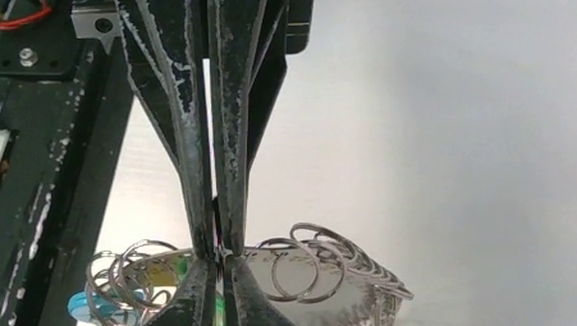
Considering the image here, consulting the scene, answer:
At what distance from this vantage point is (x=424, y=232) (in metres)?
0.340

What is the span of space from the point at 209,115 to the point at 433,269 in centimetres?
23.2

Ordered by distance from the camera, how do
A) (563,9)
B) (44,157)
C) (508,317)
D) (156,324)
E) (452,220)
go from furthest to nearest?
(563,9) → (44,157) → (452,220) → (508,317) → (156,324)

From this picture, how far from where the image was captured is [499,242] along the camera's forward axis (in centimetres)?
33.5

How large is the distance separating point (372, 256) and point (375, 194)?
41 mm

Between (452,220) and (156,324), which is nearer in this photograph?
(156,324)

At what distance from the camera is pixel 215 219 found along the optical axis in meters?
0.136

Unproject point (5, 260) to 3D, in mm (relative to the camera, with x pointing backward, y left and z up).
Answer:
(-341, 187, -64)

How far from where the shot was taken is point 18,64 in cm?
41.1

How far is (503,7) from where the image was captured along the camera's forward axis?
42.1cm

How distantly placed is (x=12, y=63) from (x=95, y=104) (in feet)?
0.248

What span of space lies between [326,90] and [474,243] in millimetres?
141

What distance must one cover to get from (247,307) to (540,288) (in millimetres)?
268

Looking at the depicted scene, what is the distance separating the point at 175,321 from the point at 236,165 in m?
0.048

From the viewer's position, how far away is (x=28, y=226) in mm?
353

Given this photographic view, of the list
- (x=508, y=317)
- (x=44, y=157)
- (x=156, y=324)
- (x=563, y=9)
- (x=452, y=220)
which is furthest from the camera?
(x=563, y=9)

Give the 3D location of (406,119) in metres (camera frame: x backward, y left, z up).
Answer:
(-0.379, -0.077, 0.028)

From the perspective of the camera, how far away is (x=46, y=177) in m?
0.370

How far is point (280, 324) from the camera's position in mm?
95

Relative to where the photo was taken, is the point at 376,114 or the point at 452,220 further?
the point at 376,114

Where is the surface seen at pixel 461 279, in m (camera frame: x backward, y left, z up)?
(-0.325, -0.098, -0.068)

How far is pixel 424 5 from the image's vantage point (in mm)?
426

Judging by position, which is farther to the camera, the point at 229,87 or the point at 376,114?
the point at 376,114
